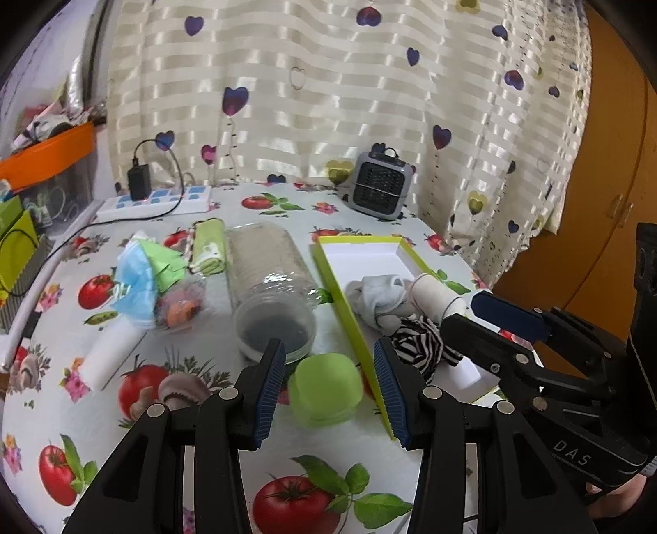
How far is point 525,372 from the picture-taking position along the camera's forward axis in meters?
0.070

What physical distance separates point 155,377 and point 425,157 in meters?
0.658

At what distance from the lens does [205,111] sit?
1.183 feet

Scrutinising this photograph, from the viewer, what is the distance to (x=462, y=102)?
0.393 m

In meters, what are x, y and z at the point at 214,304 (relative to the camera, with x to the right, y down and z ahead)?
(-0.120, 0.027, 0.248)

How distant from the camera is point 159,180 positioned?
0.419 metres

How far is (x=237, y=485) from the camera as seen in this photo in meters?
0.044

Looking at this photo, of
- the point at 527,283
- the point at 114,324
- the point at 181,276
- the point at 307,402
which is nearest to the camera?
the point at 307,402

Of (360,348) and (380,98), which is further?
(380,98)

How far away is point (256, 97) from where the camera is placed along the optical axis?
1.165 ft

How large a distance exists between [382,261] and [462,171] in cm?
32.9

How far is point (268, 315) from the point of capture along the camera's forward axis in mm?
190

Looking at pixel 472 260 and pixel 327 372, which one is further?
pixel 472 260

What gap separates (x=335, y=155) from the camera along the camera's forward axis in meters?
0.502

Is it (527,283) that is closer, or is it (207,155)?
(207,155)

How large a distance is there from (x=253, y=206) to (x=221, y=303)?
0.238 meters

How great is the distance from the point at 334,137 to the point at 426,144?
0.761ft

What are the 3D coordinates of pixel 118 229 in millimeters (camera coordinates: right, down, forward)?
(-354, -84, 312)

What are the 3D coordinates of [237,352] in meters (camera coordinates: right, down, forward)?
(-0.082, 0.066, 0.213)

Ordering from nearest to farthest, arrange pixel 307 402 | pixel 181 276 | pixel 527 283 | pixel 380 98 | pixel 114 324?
pixel 307 402
pixel 114 324
pixel 181 276
pixel 380 98
pixel 527 283

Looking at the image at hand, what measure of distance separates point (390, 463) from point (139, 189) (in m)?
0.516

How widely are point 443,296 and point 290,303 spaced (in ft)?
0.547

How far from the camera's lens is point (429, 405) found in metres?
0.069
